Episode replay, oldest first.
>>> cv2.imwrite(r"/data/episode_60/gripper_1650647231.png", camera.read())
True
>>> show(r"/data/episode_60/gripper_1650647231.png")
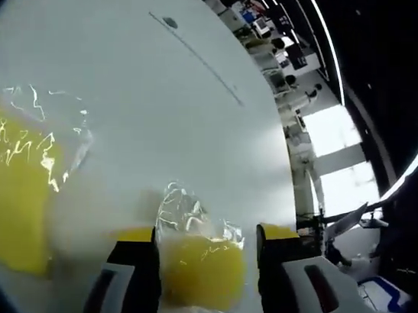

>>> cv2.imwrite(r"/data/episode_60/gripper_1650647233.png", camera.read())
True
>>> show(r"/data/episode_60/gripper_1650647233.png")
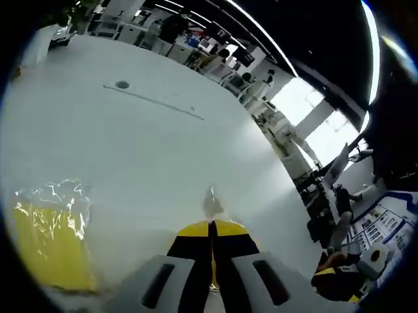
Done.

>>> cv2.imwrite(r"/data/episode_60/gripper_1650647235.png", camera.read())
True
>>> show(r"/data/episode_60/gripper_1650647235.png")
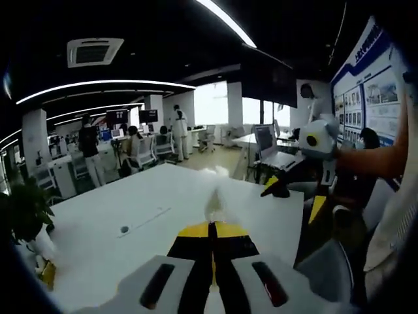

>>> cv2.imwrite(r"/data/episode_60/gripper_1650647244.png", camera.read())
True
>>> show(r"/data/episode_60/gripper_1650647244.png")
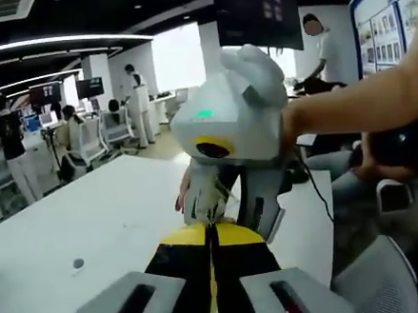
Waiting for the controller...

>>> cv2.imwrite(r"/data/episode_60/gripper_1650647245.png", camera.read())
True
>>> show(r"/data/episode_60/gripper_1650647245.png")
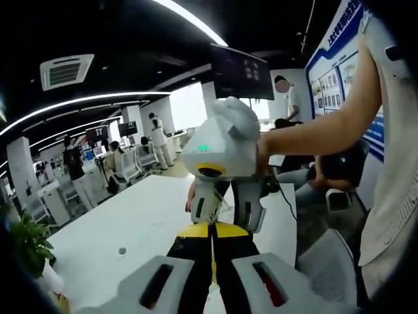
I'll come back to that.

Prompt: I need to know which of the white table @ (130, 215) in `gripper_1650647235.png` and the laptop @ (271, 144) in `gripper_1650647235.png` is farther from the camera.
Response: The laptop

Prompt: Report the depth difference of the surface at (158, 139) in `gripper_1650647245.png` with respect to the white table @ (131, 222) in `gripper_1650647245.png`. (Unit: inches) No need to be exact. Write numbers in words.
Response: One hundred thirteen inches

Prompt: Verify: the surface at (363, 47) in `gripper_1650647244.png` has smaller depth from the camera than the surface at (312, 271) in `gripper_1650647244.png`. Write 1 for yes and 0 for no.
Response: 0

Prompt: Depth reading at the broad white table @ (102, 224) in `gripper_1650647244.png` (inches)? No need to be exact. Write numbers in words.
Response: Twenty-four inches

